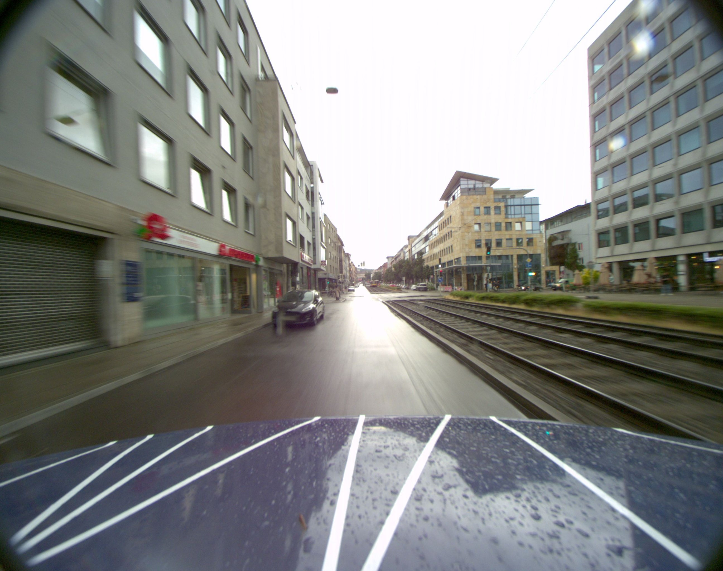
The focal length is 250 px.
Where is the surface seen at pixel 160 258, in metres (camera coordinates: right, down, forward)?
(-6.74, -0.98, 8.45)

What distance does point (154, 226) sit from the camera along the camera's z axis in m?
6.76

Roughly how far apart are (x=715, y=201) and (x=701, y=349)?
2517 cm

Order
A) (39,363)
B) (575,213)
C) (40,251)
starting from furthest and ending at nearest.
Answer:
1. (575,213)
2. (40,251)
3. (39,363)

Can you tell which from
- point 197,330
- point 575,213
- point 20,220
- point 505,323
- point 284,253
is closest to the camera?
point 20,220

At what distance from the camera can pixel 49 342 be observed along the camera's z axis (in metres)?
6.03

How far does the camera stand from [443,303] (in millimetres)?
22504

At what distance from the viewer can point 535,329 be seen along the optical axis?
28.4ft

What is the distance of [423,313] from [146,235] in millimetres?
13297

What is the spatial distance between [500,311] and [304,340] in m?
11.0

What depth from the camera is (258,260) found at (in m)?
14.7

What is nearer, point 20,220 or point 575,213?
point 20,220

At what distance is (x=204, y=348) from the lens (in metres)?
6.60

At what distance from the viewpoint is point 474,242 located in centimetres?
5109

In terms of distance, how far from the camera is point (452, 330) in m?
9.72

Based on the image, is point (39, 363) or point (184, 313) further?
point (184, 313)

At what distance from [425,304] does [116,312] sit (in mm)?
19867

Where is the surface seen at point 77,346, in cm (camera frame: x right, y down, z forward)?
(-641, 130, 570)

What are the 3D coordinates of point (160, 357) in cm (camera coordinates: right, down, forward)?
(-466, 158, 584)

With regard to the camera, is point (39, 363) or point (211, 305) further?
point (211, 305)

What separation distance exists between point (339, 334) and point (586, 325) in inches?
350

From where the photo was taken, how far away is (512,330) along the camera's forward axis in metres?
8.87

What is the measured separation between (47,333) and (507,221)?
2355 inches
